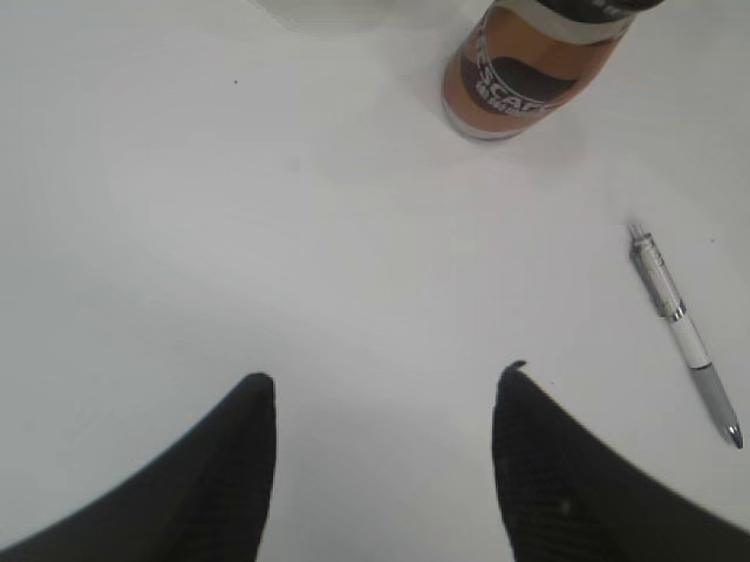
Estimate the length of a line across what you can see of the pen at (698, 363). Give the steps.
Physical span: about 14.9 cm
Opposite edges: (631, 225), (740, 448)
Span in the image = sqrt((740 - 631)^2 + (448 - 225)^2) = 248 px
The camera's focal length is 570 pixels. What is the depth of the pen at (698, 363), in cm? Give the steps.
Depth = focal length * physical span / span in the image = 570 * 14.9 / 248 = 34.2 cm
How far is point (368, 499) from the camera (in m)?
0.306
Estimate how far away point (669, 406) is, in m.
0.343
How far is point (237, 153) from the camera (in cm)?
30.6
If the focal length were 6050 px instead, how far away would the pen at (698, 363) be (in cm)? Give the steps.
Depth = focal length * physical span / span in the image = 6050 * 14.9 / 248 = 363.5 cm
